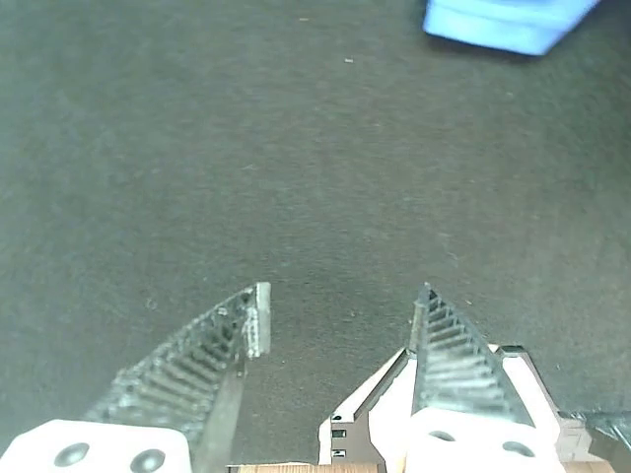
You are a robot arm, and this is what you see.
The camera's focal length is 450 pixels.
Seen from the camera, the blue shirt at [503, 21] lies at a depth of 19.3 centimeters.
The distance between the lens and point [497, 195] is 23.1 centimeters.
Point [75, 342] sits 27.1 centimeters from the camera.
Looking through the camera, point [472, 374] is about 9.1 centimeters away.
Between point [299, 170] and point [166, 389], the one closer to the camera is point [166, 389].
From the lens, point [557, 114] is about 21.5 centimeters away.
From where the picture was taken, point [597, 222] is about 23.7 centimeters away.
